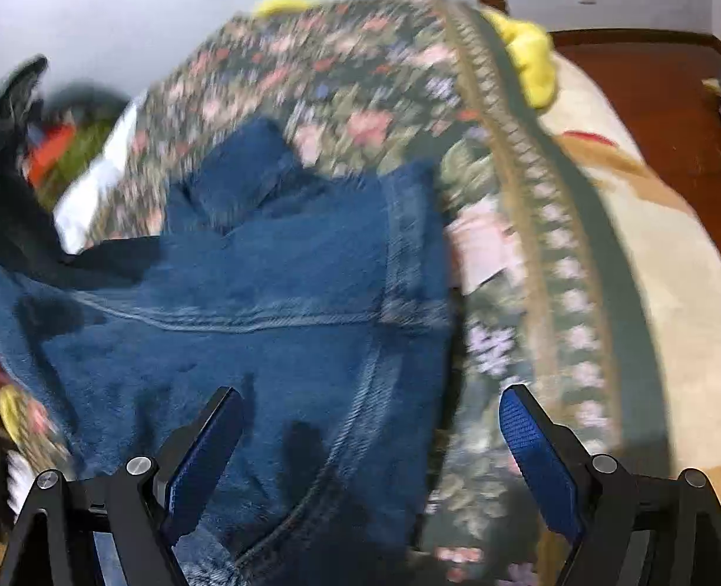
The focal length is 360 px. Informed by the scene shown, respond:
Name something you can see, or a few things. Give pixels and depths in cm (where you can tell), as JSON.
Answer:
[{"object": "floral bedspread", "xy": [356, 86], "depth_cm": 33.6}, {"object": "blue denim garment", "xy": [250, 304]}]

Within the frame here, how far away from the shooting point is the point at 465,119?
26.9cm

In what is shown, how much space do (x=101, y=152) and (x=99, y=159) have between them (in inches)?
35.46

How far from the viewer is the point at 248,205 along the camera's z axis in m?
0.307

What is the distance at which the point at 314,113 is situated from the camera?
336mm

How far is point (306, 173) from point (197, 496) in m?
0.256

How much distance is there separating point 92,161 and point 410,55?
164.8cm

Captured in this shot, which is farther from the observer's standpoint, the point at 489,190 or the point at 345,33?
the point at 345,33

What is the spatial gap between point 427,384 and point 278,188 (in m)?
0.209

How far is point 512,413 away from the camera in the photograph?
0.100m

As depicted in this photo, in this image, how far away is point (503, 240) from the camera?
0.632 feet

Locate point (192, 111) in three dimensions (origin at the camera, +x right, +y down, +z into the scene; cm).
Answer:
(-32.2, -34.3, 57.2)

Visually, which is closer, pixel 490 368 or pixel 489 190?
pixel 490 368

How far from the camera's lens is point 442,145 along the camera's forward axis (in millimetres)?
244

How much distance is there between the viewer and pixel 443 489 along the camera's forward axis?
0.149 metres

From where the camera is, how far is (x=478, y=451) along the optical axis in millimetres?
154

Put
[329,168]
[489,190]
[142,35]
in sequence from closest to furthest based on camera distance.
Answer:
[489,190] < [329,168] < [142,35]

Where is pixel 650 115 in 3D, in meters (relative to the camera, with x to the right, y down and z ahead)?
(0.998, -0.613, 0.834)
